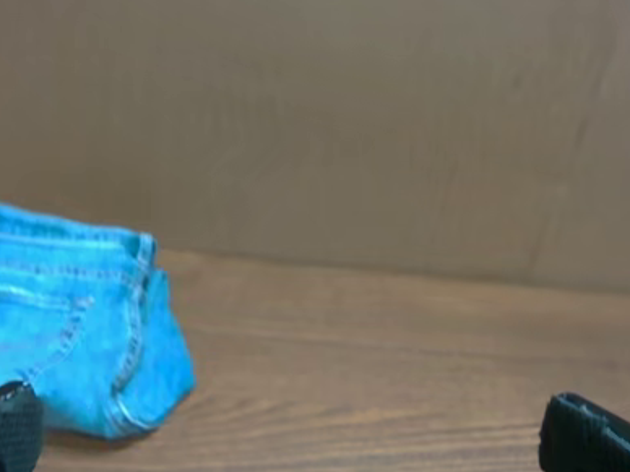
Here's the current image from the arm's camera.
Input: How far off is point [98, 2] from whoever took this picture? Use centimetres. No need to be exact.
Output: Roughly 52 cm
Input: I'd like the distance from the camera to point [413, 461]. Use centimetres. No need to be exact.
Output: Roughly 41 cm
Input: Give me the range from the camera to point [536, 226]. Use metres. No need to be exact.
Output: Roughly 0.69 m
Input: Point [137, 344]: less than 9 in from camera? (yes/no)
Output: No
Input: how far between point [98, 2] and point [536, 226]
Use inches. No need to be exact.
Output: Roughly 23 in
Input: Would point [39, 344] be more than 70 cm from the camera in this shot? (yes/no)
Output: No
